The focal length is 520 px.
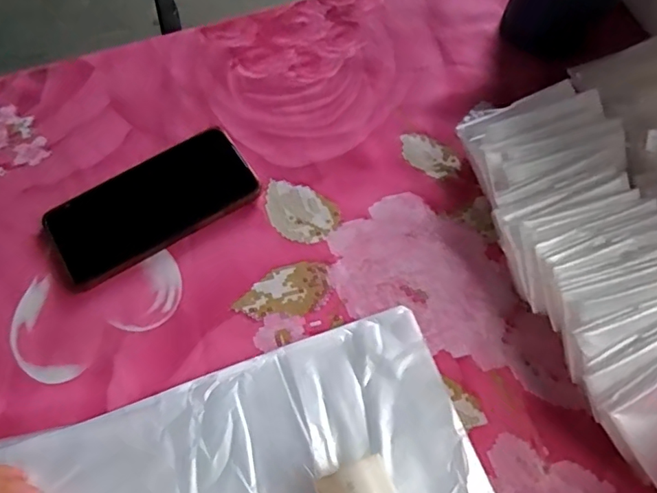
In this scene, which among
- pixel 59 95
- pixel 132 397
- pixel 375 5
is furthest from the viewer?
pixel 375 5

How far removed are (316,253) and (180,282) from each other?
10.4 cm

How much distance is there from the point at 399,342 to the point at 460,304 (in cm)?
5.5

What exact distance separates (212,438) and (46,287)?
0.172m

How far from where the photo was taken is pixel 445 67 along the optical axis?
19.06 inches

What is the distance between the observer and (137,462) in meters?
0.311

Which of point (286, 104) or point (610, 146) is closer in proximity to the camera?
point (610, 146)

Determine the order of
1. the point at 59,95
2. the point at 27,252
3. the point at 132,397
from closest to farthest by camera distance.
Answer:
the point at 132,397, the point at 27,252, the point at 59,95

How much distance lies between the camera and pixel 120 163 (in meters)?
0.419

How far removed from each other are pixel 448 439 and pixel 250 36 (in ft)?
1.252

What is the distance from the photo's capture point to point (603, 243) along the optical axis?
1.199 feet

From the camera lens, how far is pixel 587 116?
407mm

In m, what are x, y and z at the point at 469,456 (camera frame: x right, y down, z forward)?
(0.084, 0.128, 0.329)

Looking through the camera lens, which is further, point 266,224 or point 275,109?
point 275,109

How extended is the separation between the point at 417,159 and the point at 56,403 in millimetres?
325

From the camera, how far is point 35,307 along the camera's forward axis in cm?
36.1

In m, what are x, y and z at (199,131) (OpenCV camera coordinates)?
(-0.108, -0.096, 0.430)

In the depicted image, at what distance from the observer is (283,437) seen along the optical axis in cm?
32.5

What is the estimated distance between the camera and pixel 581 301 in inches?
13.59

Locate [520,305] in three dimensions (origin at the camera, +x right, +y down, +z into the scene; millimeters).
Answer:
(130, 42, 385)

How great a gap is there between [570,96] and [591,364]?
196 mm

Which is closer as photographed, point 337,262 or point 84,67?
point 337,262

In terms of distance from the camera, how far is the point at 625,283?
0.352 m
